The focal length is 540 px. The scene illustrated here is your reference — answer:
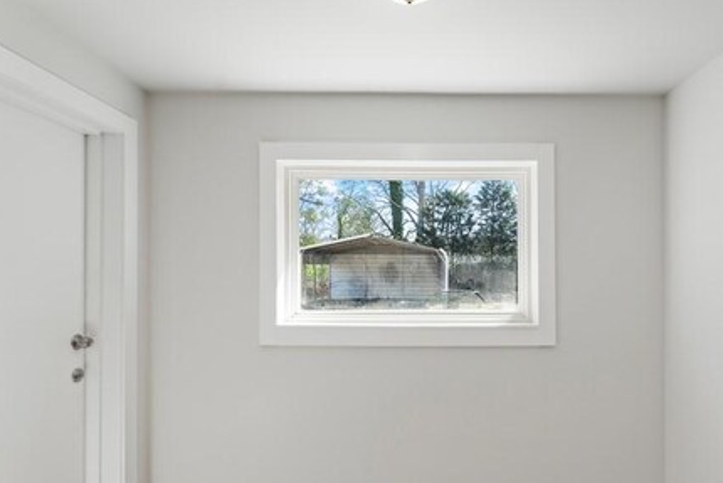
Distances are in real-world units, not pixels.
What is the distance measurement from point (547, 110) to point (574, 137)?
0.20m

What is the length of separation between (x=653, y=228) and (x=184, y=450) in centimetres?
268

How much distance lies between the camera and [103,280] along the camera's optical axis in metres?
2.62

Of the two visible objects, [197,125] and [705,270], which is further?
[197,125]

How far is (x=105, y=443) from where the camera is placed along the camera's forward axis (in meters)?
2.59

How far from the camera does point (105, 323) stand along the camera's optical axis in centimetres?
261

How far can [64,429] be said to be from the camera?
8.06 feet

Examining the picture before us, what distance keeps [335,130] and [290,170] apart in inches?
13.3

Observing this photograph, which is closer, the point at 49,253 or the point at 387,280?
the point at 49,253

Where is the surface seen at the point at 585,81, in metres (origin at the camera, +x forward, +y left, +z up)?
(2.52, -1.08, 0.76)

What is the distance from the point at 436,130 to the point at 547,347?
126cm

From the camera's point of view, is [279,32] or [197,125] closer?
[279,32]

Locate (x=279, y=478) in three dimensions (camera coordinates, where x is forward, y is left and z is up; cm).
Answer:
(277, 41, -122)

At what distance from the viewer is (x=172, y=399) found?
284 centimetres

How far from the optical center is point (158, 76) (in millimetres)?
2680

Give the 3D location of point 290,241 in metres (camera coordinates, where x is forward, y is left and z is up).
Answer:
(2.99, 0.37, -0.01)

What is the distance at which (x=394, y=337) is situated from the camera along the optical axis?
2.75m

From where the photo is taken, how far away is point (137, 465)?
2708 millimetres

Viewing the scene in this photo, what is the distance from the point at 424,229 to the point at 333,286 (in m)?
0.59

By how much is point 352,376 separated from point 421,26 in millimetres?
1689

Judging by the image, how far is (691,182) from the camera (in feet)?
7.86
